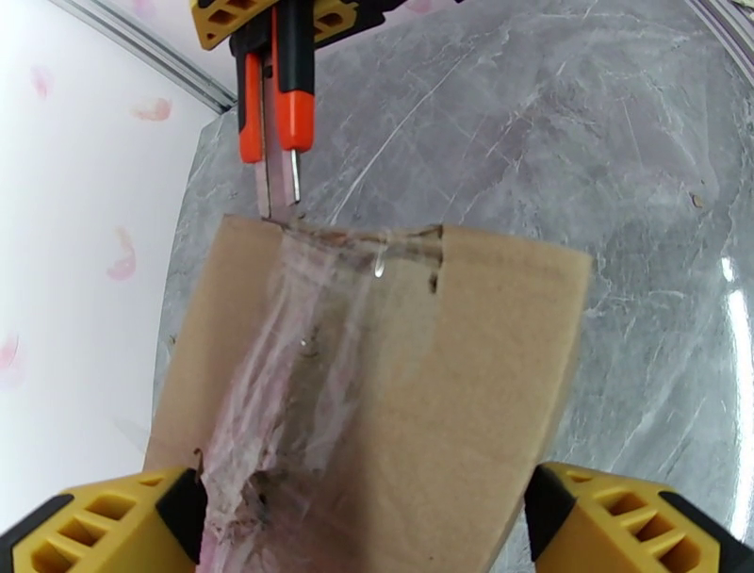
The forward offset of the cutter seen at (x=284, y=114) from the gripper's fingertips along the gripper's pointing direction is 7.6 centimetres.
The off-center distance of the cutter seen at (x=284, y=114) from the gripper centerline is 3.0 centimetres left.
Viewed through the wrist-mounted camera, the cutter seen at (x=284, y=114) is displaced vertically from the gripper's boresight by 8.2 centimetres up.
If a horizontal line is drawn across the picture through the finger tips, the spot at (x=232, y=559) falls below it.
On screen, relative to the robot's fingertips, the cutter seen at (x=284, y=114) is higher.
